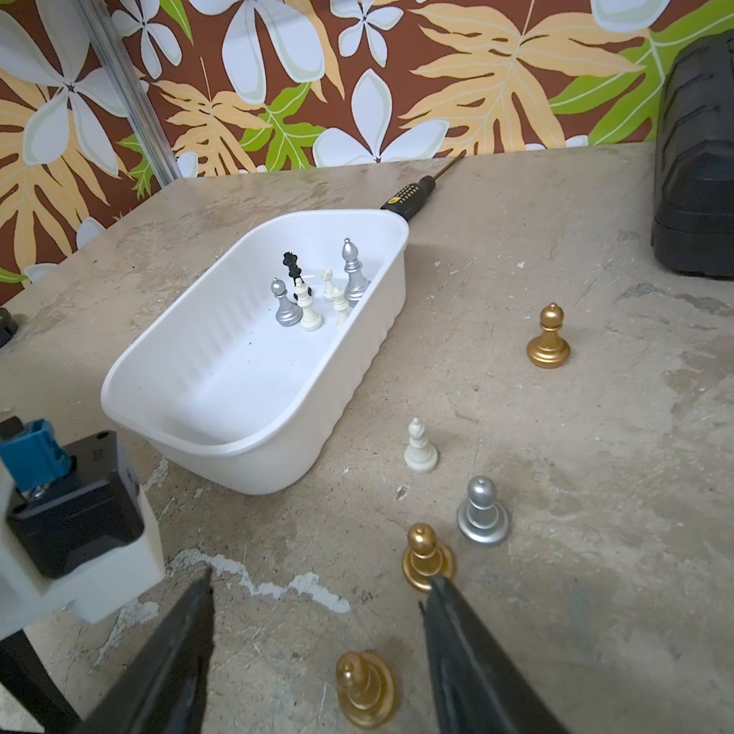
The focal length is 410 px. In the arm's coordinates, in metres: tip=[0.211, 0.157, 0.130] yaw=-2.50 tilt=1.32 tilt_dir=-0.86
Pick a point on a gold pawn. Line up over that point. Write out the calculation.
Gold pawn: at (364, 689)
Spot straight below the gripper: (397, 719)
Offset right in the image: about -0.011 m
Offset up in the image: about 0.008 m
Image right, in the arm's axes = (cos(yaw), sin(yaw)) = (cos(-2.50), sin(-2.50)) = (-0.801, -0.598)
Image up, in the arm's axes = (-sin(yaw), cos(yaw)) = (0.598, -0.801)
Move = offset right * image right + offset up * image up = -0.011 * (-0.801, -0.598) + 0.008 * (0.598, -0.801) = (0.014, 0.000) m
Target = tip + move = (0.211, 0.157) + (0.014, 0.000) = (0.225, 0.157) m
Length of the move = sqrt(0.014^2 + 0.000^2) = 0.014 m
Lined up already (within 0.02 m)? 0.014 < 0.02, so yes
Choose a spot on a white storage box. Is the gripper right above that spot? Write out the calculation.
White storage box: at (227, 394)
Spot straight below the gripper: (397, 719)
Offset right in the image: about -0.111 m
Offset up in the image: about 0.202 m
Image right, in the arm's axes = (cos(yaw), sin(yaw)) = (cos(-2.50), sin(-2.50)) = (-0.801, -0.598)
Image up, in the arm's axes = (-sin(yaw), cos(yaw)) = (0.598, -0.801)
Move = offset right * image right + offset up * image up = -0.111 * (-0.801, -0.598) + 0.202 * (0.598, -0.801) = (0.210, -0.095) m
Target = tip + move = (0.211, 0.157) + (0.210, -0.095) = (0.421, 0.062) m
Length of the move = sqrt(0.210^2 + (-0.095)^2) = 0.230 m
Lined up (within 0.02 m)? 0.230 >= 0.02, so no
